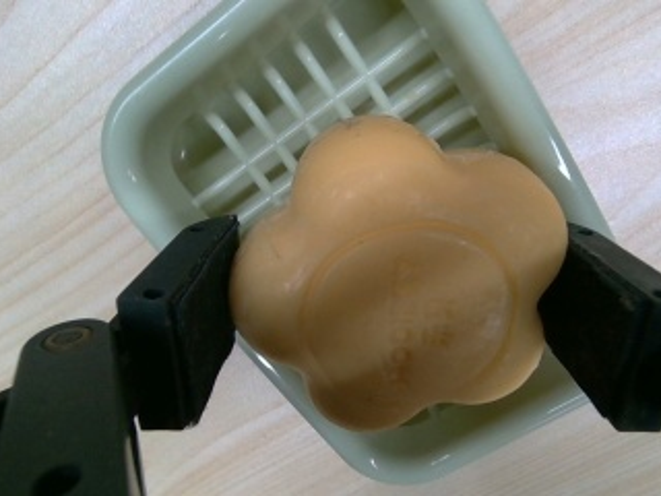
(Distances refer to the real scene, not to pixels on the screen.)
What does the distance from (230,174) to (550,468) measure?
14.8 centimetres

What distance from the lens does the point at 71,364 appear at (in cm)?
6.4

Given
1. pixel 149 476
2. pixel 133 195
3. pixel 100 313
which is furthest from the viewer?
pixel 149 476

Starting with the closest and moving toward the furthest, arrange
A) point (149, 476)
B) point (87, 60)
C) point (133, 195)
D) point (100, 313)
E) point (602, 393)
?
point (602, 393) → point (133, 195) → point (87, 60) → point (100, 313) → point (149, 476)

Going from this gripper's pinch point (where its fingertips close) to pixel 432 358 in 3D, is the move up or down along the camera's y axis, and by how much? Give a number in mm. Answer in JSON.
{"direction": "down", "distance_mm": 18}

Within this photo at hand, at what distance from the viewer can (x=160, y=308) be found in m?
0.069

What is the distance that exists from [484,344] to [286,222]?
4.2 cm

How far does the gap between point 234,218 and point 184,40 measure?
0.135 ft

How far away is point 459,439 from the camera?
0.377ft

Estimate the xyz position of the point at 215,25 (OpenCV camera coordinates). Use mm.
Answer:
(-22, -43, 87)

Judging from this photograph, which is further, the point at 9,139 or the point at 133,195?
the point at 9,139

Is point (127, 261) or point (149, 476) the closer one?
point (127, 261)

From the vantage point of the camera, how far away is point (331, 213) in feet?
0.244

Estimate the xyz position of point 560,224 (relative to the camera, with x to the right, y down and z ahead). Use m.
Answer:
(0.042, -0.004, 0.079)

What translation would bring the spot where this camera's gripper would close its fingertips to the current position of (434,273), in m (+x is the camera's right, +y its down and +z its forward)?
(0.001, 0.002, -0.036)

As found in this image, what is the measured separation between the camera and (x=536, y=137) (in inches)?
3.87

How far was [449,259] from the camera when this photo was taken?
74 mm

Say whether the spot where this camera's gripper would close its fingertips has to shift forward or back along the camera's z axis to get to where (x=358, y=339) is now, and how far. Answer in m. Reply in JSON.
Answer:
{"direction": "back", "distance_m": 0.033}

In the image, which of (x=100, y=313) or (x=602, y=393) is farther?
(x=100, y=313)

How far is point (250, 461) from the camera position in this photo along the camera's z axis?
16.3cm

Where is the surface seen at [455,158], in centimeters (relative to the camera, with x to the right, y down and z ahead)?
(2.2, -1.6, 7.9)

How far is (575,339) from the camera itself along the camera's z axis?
83 millimetres

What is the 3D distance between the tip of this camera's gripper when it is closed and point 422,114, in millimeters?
36

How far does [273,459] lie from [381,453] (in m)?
0.059

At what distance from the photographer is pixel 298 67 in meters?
0.107

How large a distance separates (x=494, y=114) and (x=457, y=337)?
0.171ft
